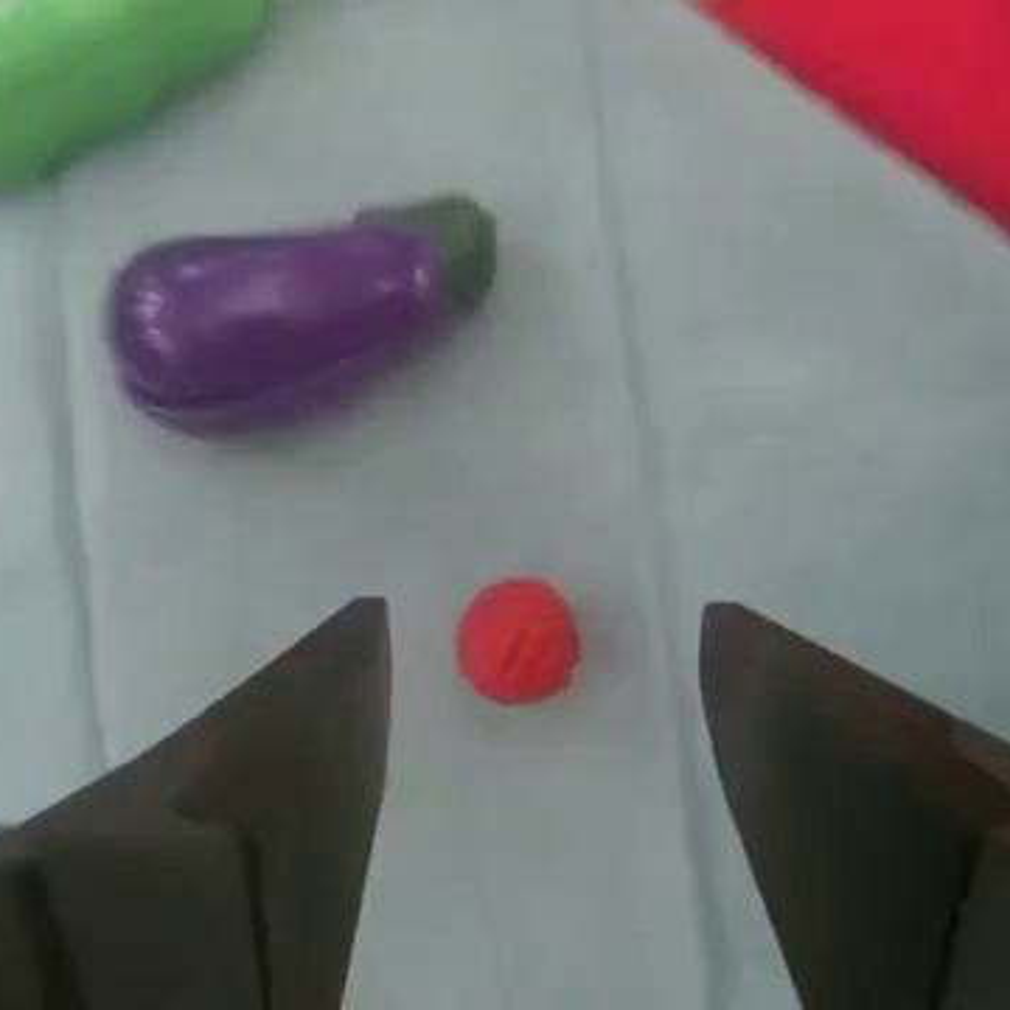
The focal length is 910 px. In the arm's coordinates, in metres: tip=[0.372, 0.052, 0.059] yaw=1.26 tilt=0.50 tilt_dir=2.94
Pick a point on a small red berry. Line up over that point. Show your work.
Small red berry: pixel (517, 643)
Spot straight below the gripper: (549, 645)
Gap right in the image ≈ -0.005 m
Gap up in the image ≈ 0.000 m
Image right, in the arm's axes = (cos(yaw), sin(yaw)) = (cos(1.26), sin(1.26)) = (0.306, 0.952)
Image up, in the arm's axes = (-sin(yaw), cos(yaw)) = (-0.952, 0.306)
Move = gap right × image right + gap up × image up = -0.005 × (0.306, 0.952) + 0.000 × (-0.952, 0.306) = (-0.002, -0.005) m
New position = tip + move = (0.372, 0.052) + (-0.002, -0.005) = (0.370, 0.047) m
Length of the move = √((-0.002)² + (-0.005)²) = 0.005 m
Lined up to begin with (within 0.02 m)? 0.005 < 0.02, so yes
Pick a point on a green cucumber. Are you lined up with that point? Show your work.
Green cucumber: pixel (40, 88)
Spot straight below the gripper: (549, 645)
Gap right in the image ≈ -0.092 m
Gap up in the image ≈ 0.102 m
Image right, in the arm's axes = (cos(yaw), sin(yaw)) = (cos(1.26), sin(1.26)) = (0.306, 0.952)
Image up, in the arm's axes = (-sin(yaw), cos(yaw)) = (-0.952, 0.306)
Move = gap right × image right + gap up × image up = -0.092 × (0.306, 0.952) + 0.102 × (-0.952, 0.306) = (-0.125, -0.056) m
New position = tip + move = (0.372, 0.052) + (-0.125, -0.056) = (0.247, -0.004) m
Length of the move = √((-0.125)² + (-0.056)²) = 0.137 m
Lined up (within 0.02 m)? 0.137 ≥ 0.02, so no
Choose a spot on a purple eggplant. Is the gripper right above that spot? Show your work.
Purple eggplant: pixel (281, 312)
Spot straight below the gripper: (549, 645)
Gap right in the image ≈ -0.045 m
Gap up in the image ≈ 0.056 m
Image right, in the arm's axes = (cos(yaw), sin(yaw)) = (cos(1.26), sin(1.26)) = (0.306, 0.952)
Image up, in the arm's axes = (-sin(yaw), cos(yaw)) = (-0.952, 0.306)
Move = gap right × image right + gap up × image up = -0.045 × (0.306, 0.952) + 0.056 × (-0.952, 0.306) = (-0.067, -0.026) m
New position = tip + move = (0.372, 0.052) + (-0.067, -0.026) = (0.305, 0.026) m
Length of the move = √((-0.067)² + (-0.026)²) = 0.072 m
Lined up (within 0.02 m)? 0.072 ≥ 0.02, so no
